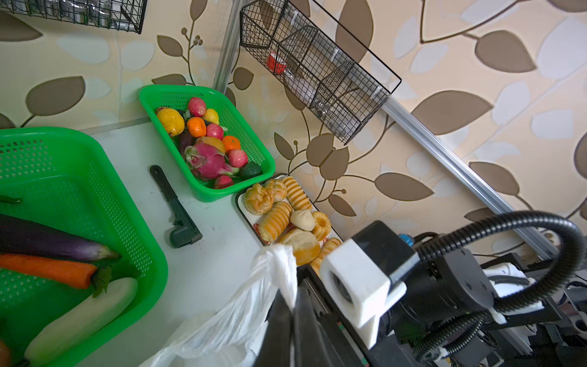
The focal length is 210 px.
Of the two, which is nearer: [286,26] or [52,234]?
[52,234]

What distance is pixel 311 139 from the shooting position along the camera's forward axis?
68.8cm

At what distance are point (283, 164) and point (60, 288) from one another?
24.16 inches

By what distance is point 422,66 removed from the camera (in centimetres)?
46.5

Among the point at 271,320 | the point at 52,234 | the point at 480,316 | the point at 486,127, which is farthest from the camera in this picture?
the point at 486,127

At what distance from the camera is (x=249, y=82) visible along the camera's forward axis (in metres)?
0.726

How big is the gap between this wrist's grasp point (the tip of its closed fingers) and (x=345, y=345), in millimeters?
81

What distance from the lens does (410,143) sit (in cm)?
54.2

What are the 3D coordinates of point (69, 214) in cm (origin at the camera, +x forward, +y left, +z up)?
(39.6, 43.5, -5.6)

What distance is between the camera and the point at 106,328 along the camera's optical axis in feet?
0.916

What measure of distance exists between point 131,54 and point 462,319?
73.2 centimetres

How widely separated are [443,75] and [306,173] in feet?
1.487

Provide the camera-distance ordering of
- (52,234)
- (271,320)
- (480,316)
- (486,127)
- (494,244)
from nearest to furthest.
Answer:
1. (271,320)
2. (480,316)
3. (52,234)
4. (486,127)
5. (494,244)

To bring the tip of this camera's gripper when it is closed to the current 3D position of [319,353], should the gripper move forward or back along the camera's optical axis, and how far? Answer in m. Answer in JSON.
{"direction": "back", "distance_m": 0.034}

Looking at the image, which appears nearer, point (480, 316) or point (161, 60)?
point (480, 316)

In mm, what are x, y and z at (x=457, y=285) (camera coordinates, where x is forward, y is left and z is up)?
(148, -119, -69)

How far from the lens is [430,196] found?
0.566 meters

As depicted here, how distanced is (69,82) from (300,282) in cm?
62.0

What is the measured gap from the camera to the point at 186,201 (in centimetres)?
53.2

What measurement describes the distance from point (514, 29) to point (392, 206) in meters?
0.432

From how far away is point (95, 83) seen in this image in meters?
0.476

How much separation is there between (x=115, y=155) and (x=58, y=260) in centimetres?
25.9

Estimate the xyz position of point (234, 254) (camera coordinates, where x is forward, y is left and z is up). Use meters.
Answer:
(0.515, 0.149, -0.168)

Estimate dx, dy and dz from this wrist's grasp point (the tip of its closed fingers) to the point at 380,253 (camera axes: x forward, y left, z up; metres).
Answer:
(0.016, -0.048, 0.015)

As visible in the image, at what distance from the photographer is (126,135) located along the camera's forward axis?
0.554 m

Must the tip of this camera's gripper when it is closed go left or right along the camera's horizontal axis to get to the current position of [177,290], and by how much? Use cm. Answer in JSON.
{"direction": "left", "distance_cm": 23.5}

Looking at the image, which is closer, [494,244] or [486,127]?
[486,127]
